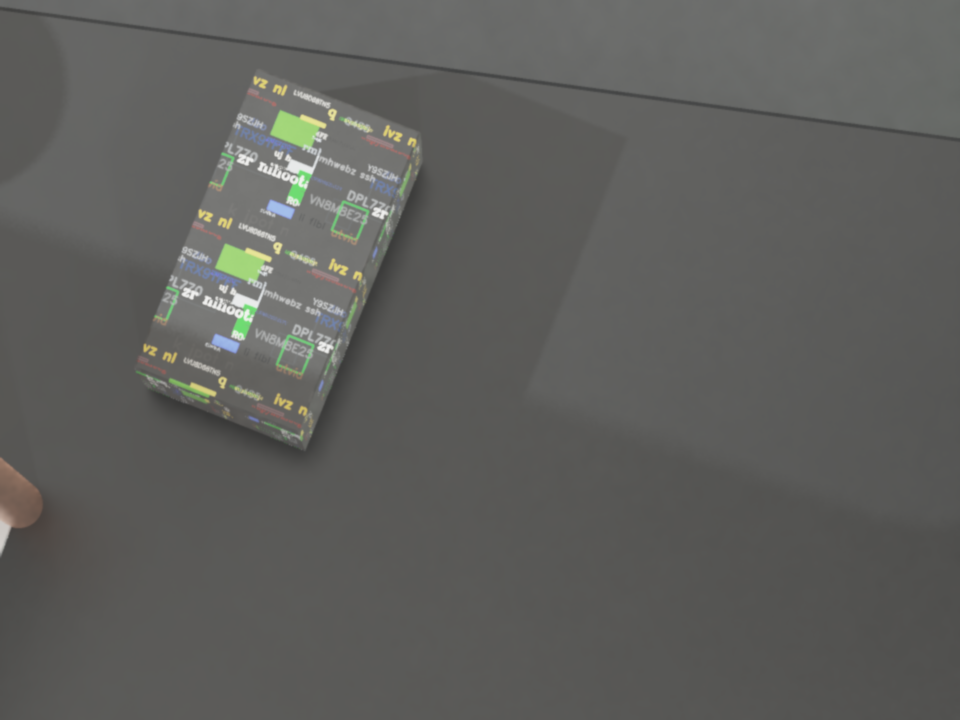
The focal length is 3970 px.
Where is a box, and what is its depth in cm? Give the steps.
Position in the image: (280, 259)
Edges: (217, 414), (343, 102)
Apparent size = √((343 − 217)² + (414 − 102)²) = 336 px
Real size ≈ 13.5 cm
Distance = focal length × real size ÷ apparent size = 3970 × 13.5 ÷ 336 = 159.5 cm
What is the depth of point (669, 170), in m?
1.63
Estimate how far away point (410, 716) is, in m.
1.61
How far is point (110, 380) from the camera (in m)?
1.62
